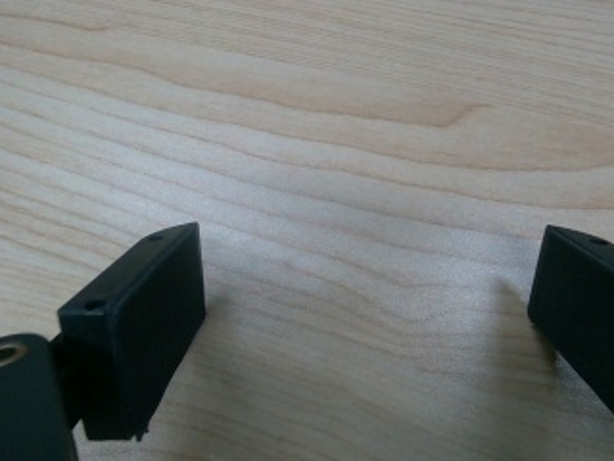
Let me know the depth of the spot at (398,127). I'd estimate 12.7cm.
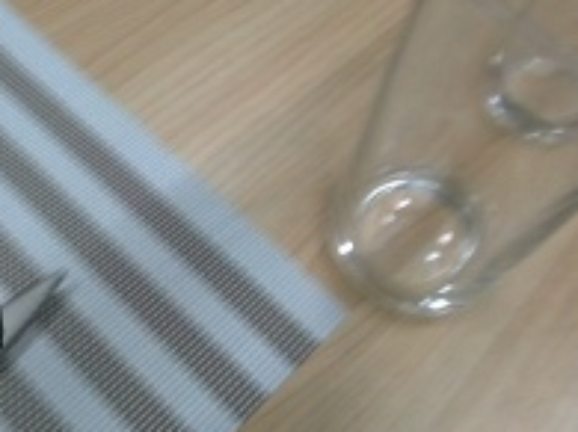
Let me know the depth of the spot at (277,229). I'd estimate 21.5cm.
